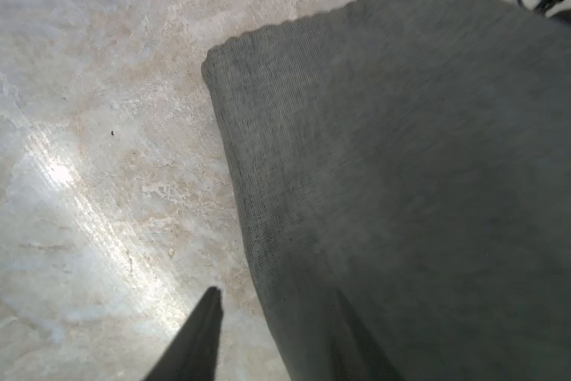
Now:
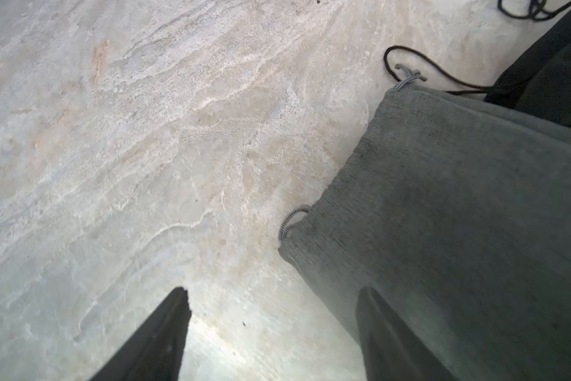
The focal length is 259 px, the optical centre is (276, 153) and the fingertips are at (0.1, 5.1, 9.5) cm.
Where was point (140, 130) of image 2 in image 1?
out of view
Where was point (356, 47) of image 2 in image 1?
out of view
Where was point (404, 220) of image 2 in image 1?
[356, 95]
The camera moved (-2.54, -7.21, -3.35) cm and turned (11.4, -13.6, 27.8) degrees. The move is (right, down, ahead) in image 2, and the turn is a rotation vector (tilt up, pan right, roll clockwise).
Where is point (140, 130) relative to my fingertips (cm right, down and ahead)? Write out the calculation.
Match in image 1: out of view, so can't triangulate
Estimated depth ≈ 28.1 cm
Right of the camera = (x - centre x) · depth / focal length = (140 - 276) · 28.1 / 259 = -14.8 cm
Down from the camera = (y - centre y) · depth / focal length = (130 - 153) · 28.1 / 259 = -2.5 cm
From the fingertips = (right, down, depth) - fingertips = (-14.8, -2.5, 28.1) - (0.1, 5.1, 9.5) = (-14.9, -7.6, 18.6) cm
Is that point where the fingertips would close? no
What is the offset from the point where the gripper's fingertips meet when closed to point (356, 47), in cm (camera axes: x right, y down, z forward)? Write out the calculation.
Match in image 1: out of view, so can't triangulate
Estimated depth ≈ 28.3 cm
Right of the camera ≈ 8.8 cm
Down from the camera ≈ -10.9 cm
From the fingertips = (right, down, depth) - fingertips = (8.8, -10.9, 28.3) - (0.1, 5.1, 9.5) = (8.7, -16.0, 18.8) cm
Is that point where the fingertips would close? no
